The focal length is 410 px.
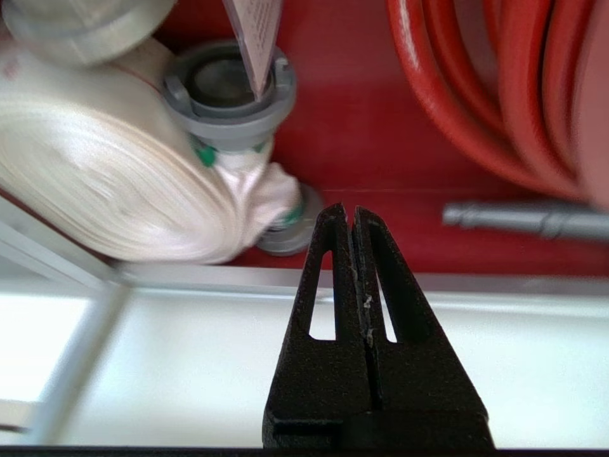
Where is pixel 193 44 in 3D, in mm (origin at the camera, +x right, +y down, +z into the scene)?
(-101, -167, 375)

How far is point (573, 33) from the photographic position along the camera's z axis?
17.9cm

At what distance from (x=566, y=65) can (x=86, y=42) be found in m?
0.258

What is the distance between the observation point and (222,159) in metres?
0.374

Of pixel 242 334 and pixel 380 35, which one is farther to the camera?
pixel 242 334

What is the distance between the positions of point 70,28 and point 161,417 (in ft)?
1.378

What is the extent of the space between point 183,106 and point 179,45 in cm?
8.8

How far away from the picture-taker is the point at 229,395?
0.482 meters

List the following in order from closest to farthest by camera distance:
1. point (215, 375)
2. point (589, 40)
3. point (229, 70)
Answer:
point (589, 40), point (229, 70), point (215, 375)

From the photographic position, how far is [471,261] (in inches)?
20.76

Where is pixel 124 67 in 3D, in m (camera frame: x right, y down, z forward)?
(-0.139, -0.124, 0.319)

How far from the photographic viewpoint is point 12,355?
22.25 inches

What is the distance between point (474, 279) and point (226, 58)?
0.366m

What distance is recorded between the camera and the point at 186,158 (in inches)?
13.60

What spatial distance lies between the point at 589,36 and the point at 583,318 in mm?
396

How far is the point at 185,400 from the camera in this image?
1.605 feet

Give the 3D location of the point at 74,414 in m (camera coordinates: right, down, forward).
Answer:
(-0.281, 0.226, 0.505)

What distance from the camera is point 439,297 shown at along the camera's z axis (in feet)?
1.591

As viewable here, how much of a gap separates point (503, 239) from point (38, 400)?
2.049ft

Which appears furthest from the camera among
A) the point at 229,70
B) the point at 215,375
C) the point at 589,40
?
the point at 215,375

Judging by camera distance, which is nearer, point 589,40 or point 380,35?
point 589,40

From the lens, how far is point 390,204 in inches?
22.71
